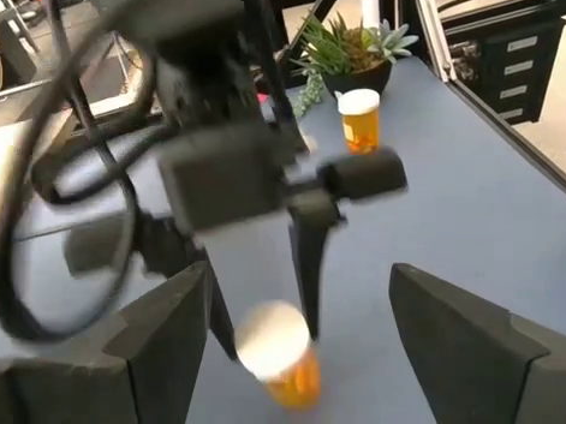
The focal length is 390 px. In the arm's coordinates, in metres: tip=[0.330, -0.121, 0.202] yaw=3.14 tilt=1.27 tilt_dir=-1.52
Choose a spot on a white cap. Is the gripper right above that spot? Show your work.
White cap: pixel (272, 334)
Where the gripper would land: below the picture
Offset right in the picture ~ -0.029 m
Offset up in the picture ~ 0.061 m
Picture right, in the arm's axes = (cos(yaw), sin(yaw)) = (cos(3.14), sin(3.14)) = (-1.000, 0.002)
Picture up, in the arm's axes = (-sin(yaw), cos(yaw)) = (-0.002, -1.000)
Move = offset right * picture right + offset up * picture up = -0.029 * (-1.000, 0.002) + 0.061 * (-0.002, -1.000) = (0.029, -0.061) m
New position = tip + move = (0.330, -0.121) + (0.029, -0.061) = (0.359, -0.182) m
Length of the move = sqrt(0.029**2 + (-0.061)**2) = 0.068 m
Lined up (within 0.02 m)? 0.068 >= 0.02, so no
